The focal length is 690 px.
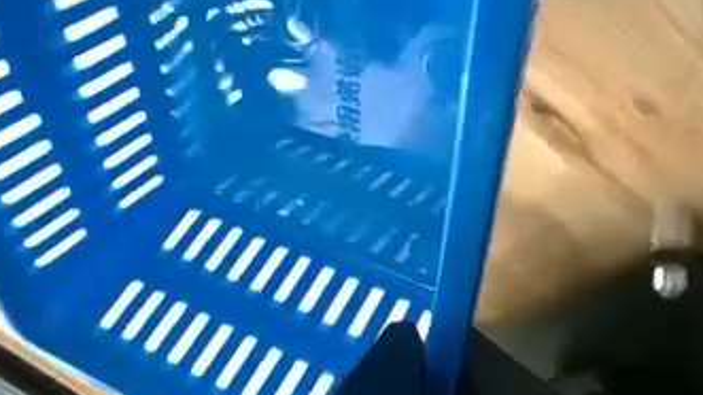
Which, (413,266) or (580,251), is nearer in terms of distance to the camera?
(413,266)

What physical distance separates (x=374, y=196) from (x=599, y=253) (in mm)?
82

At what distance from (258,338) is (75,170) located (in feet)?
0.21

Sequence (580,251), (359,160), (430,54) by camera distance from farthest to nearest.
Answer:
(580,251)
(359,160)
(430,54)

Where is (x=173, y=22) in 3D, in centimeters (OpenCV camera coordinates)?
(-4.8, -4.7, 19.2)

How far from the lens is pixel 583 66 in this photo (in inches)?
7.34

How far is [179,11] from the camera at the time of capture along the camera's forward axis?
0.622ft

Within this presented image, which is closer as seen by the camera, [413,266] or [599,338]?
[413,266]

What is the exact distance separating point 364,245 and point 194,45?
0.239 feet

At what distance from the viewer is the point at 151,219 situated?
0.21 m

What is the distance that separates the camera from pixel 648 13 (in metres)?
0.17

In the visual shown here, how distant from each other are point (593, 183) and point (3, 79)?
0.532 ft

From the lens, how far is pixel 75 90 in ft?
0.59

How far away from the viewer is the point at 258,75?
19.4cm

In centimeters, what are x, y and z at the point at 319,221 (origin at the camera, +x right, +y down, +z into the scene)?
(-0.9, 0.7, 20.2)

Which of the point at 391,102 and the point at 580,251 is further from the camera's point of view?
the point at 580,251

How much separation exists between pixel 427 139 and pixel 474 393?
11.3 cm

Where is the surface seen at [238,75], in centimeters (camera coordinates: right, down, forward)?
(-3.1, -3.4, 19.7)

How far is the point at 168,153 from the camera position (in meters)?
0.21

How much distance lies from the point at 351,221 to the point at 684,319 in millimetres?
109

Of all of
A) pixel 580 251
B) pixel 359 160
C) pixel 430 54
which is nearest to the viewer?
pixel 430 54

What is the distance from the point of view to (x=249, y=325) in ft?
0.61

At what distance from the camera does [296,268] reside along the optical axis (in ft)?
0.64
